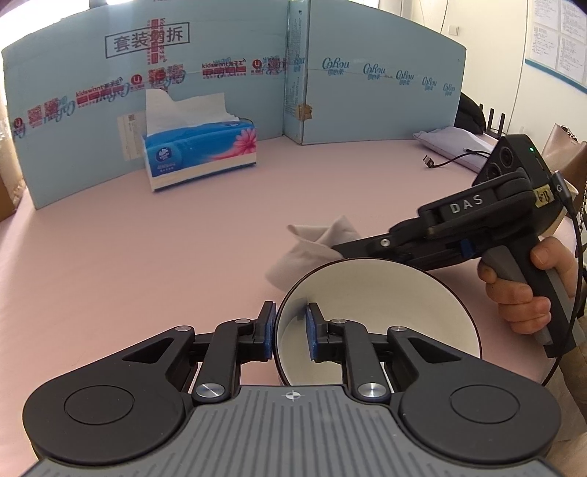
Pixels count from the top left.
What's the length of the vector from point (x=270, y=310) to point (x=513, y=128) (mm)? Leave out the unit.
2703
is point (x=294, y=30) more distant from the lens than point (x=513, y=128)
Answer yes or no.
no
Determine whether point (x=267, y=285) or point (x=270, y=310) is closer to the camera.
point (x=270, y=310)
Find the depth of point (x=297, y=307). Report lengths in mm. Leave out the unit.
154
